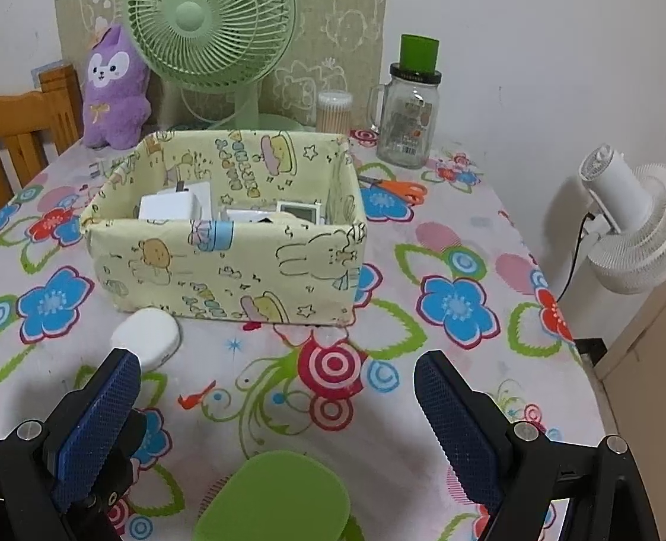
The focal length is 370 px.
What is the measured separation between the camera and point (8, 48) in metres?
0.410

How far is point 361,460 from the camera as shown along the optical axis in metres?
0.210

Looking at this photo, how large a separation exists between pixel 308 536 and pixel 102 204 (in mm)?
262

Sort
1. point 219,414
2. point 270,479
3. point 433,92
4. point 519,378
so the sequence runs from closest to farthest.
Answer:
point 270,479 < point 219,414 < point 519,378 < point 433,92

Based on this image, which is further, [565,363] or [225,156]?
[225,156]

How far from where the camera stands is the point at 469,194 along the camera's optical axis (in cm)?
47.0

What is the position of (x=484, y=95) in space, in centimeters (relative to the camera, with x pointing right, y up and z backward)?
(28.6, 30.8, -56.7)

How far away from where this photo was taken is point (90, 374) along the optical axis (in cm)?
22.3

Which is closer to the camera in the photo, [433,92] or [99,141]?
[433,92]

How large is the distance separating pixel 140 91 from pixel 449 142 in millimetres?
534

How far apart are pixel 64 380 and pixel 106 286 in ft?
0.274

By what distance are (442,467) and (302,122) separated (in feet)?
1.869

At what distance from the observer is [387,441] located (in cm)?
22.1

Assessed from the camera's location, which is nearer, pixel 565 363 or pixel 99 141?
pixel 565 363

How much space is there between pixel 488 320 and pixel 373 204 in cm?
19.3

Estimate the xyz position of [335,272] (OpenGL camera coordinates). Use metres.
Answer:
(0.002, -0.001, -0.243)

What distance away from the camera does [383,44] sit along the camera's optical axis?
51.3cm

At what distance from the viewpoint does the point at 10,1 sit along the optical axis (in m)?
0.344

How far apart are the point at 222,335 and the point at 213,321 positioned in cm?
1.6

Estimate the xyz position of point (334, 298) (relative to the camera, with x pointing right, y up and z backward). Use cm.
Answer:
(0.1, -2.0, -25.9)

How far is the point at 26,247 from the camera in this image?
1.015ft

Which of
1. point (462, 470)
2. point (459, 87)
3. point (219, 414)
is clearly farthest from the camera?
point (459, 87)

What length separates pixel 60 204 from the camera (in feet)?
1.238
